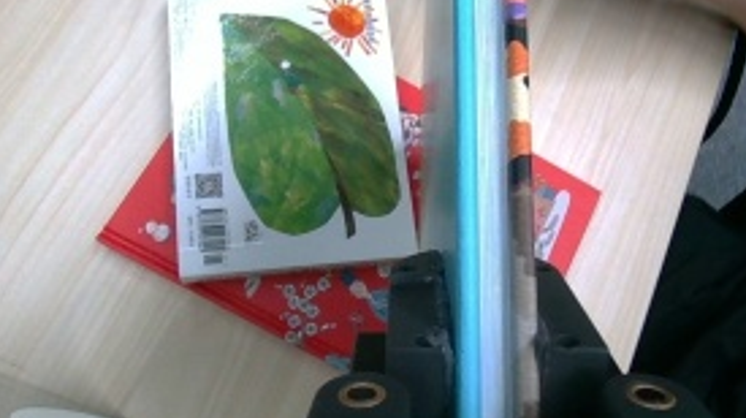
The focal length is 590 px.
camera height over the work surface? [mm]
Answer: 345 millimetres
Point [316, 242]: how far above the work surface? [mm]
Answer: 26 millimetres
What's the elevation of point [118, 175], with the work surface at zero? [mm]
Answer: 0 millimetres
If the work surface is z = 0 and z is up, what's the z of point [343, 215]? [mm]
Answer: 26 millimetres
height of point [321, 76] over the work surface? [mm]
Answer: 24 millimetres
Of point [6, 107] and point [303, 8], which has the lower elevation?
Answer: Point [6, 107]
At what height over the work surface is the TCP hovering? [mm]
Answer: 236 millimetres
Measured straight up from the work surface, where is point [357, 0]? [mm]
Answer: 22 millimetres
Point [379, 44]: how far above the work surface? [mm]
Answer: 23 millimetres
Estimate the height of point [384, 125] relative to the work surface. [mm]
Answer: 24 millimetres
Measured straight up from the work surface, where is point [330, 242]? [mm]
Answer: 26 millimetres
